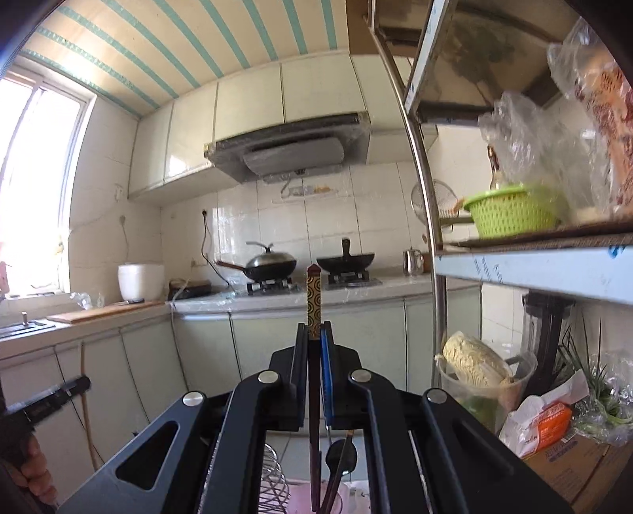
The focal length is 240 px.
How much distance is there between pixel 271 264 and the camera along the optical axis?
1261 mm

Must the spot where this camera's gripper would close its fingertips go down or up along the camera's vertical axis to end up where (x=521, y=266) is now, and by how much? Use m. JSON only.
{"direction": "up", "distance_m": 0.039}

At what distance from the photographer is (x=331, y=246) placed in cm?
155.0

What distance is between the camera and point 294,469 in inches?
32.41

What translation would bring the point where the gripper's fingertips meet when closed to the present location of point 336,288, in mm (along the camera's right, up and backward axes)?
(88, -49, -907)

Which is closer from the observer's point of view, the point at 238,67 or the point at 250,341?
the point at 250,341

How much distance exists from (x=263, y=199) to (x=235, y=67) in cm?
99.5

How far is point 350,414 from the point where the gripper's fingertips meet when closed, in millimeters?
64

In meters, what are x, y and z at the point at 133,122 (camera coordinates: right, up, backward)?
(-1.456, 1.170, -1.274)

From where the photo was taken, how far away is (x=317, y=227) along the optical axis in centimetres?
156.0

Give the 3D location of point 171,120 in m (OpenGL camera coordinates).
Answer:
(-1.026, 1.059, -1.276)

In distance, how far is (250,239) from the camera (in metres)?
1.623

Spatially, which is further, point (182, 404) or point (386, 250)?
point (386, 250)

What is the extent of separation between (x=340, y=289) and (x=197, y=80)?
5.521 ft

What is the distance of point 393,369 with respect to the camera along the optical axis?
967 mm

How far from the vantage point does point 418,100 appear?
41.2 cm

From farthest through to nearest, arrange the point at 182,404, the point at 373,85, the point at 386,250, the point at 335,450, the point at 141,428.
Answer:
the point at 386,250
the point at 373,85
the point at 141,428
the point at 335,450
the point at 182,404

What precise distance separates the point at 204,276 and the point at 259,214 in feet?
2.017

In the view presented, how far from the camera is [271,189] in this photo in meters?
1.596

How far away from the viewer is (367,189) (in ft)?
4.949

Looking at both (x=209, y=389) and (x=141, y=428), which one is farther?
(x=209, y=389)

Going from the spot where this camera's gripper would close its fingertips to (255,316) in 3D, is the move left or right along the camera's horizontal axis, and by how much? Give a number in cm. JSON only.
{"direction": "left", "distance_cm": 26.6}

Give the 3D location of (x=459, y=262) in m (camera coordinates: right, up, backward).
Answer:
(0.251, 0.011, -0.370)

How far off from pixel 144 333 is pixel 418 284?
123.7 centimetres

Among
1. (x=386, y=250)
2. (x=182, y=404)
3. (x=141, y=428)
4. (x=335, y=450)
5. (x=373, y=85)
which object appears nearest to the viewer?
(x=182, y=404)

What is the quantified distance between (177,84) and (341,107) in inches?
46.84

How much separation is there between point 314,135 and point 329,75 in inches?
18.50
